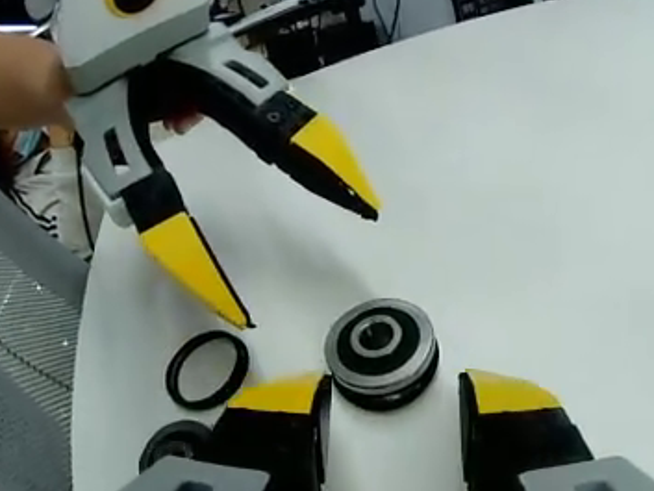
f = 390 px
Input: Camera distance of the surface at (282, 80)? No need to be exact.
Output: 0.17 m
Input: Camera distance of the surface at (436, 375)? No need to be exact.
Output: 0.14 m
Input: Camera distance of the surface at (356, 21)? No need to be exact.
Output: 0.77 m
Input: Camera distance of the surface at (573, 330)? No need to be exact.
Output: 0.13 m
